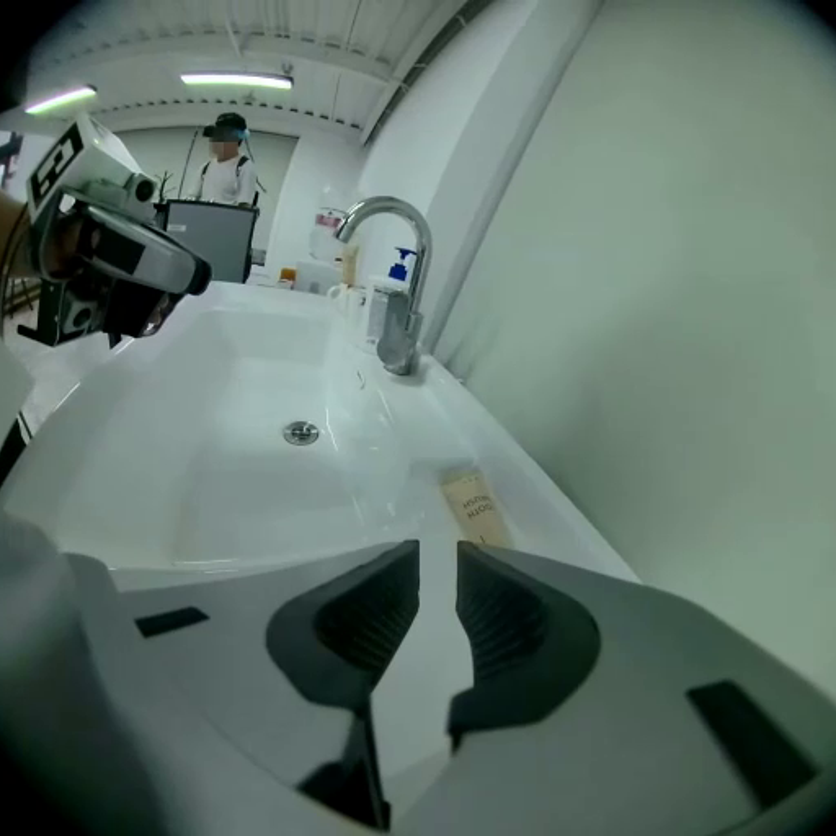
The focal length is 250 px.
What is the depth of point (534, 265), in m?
0.422
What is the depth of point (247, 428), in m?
0.364
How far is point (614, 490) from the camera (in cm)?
29.8
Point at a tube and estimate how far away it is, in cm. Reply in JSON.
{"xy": [477, 510], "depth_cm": 23.4}
